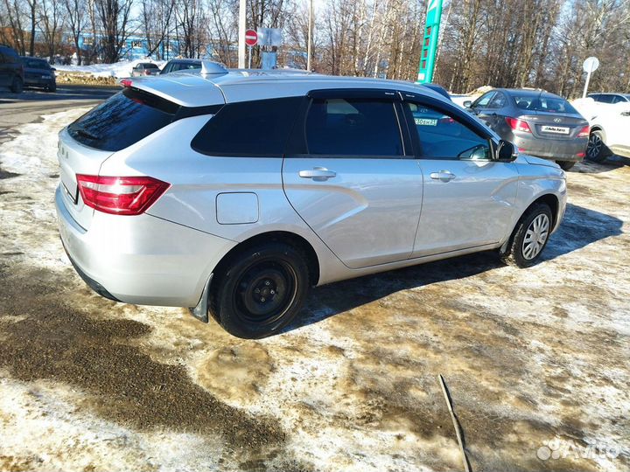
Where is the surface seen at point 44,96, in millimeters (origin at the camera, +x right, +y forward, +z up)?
(-10958, 20297, 5647)

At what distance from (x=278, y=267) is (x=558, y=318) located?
2388 millimetres

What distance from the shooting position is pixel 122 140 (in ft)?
9.48

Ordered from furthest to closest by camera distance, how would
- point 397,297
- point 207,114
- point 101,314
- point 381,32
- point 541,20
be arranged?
1. point 541,20
2. point 381,32
3. point 397,297
4. point 101,314
5. point 207,114

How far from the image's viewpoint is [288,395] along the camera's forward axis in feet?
9.42

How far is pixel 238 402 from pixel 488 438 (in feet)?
4.43

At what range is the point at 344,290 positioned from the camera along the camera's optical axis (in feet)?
14.2

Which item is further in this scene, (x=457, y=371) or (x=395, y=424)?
(x=457, y=371)

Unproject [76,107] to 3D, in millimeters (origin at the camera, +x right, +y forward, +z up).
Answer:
(-7665, 16125, 4121)

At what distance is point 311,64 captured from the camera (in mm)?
36000

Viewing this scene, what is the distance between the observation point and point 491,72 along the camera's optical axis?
146ft

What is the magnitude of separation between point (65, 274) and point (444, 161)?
3.26 metres

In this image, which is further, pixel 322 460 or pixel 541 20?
pixel 541 20

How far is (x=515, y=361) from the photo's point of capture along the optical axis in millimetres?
3383

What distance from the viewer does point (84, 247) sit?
2918 mm

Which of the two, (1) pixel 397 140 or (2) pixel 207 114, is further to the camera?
(1) pixel 397 140

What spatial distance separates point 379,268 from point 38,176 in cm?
554

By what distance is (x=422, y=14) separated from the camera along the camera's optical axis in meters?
34.8

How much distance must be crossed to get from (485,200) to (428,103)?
980mm

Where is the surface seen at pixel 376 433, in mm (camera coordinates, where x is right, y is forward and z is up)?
(321, 2613, -1028)

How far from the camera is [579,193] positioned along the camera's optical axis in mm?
9047

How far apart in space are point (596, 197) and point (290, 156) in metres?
7.63

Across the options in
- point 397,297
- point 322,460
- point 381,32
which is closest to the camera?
point 322,460
